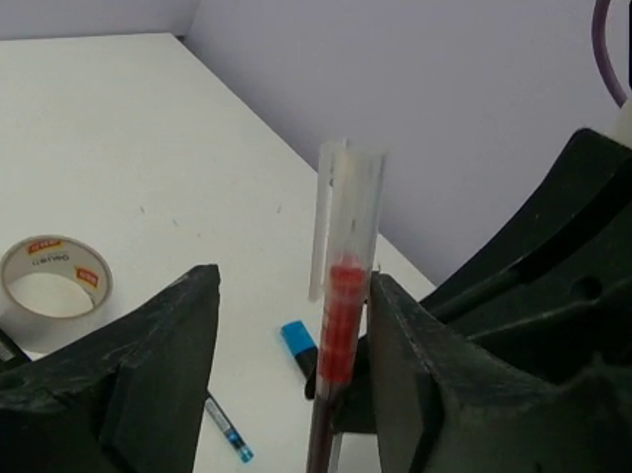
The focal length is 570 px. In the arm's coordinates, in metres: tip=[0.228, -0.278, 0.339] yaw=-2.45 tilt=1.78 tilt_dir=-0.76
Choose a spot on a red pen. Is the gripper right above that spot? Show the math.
Red pen: at (348, 171)
Going straight down, the gripper lands at: (288, 282)
Error right in the image ~ -0.004 m
Error up in the image ~ 0.000 m
Image right, in the arm's axes = (cos(yaw), sin(yaw)) = (cos(-2.45), sin(-2.45)) = (-0.770, -0.638)
Image up, in the arm's axes = (-sin(yaw), cos(yaw)) = (0.638, -0.770)
Move = error right * image right + error up * image up = -0.004 * (-0.770, -0.638) + 0.000 * (0.638, -0.770) = (0.003, 0.003) m
New position = tip + move = (0.228, -0.278) + (0.003, 0.003) = (0.231, -0.275) m
Distance to move = sqrt(0.003**2 + 0.003**2) = 0.004 m
Lined up (within 0.02 m)? 0.004 < 0.02, so yes
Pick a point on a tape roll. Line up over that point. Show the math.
Tape roll: at (60, 256)
Going straight down, the gripper lands at: (288, 282)
Error right in the image ~ -0.084 m
Error up in the image ~ 0.256 m
Image right, in the arm's axes = (cos(yaw), sin(yaw)) = (cos(-2.45), sin(-2.45)) = (-0.770, -0.638)
Image up, in the arm's axes = (-sin(yaw), cos(yaw)) = (0.638, -0.770)
Move = error right * image right + error up * image up = -0.084 * (-0.770, -0.638) + 0.256 * (0.638, -0.770) = (0.228, -0.144) m
New position = tip + move = (0.228, -0.278) + (0.228, -0.144) = (0.456, -0.422) m
Distance to move = sqrt(0.228**2 + (-0.144)**2) = 0.270 m
Lined up before the move (within 0.02 m)? 0.270 >= 0.02, so no
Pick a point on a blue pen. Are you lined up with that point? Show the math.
Blue pen: at (248, 454)
Going straight down, the gripper lands at: (288, 282)
Error right in the image ~ 0.113 m (as if seen from straight overhead; perspective puts the point's pixel left of the landing spot)
Error up in the image ~ 0.146 m (as if seen from straight overhead; perspective puts the point's pixel below the landing spot)
Image right, in the arm's axes = (cos(yaw), sin(yaw)) = (cos(-2.45), sin(-2.45)) = (-0.770, -0.638)
Image up, in the arm's axes = (-sin(yaw), cos(yaw)) = (0.638, -0.770)
Move = error right * image right + error up * image up = 0.113 * (-0.770, -0.638) + 0.146 * (0.638, -0.770) = (0.006, -0.185) m
New position = tip + move = (0.228, -0.278) + (0.006, -0.185) = (0.234, -0.463) m
Distance to move = sqrt(0.006**2 + (-0.185)**2) = 0.185 m
Lined up (within 0.02 m)? 0.185 >= 0.02, so no
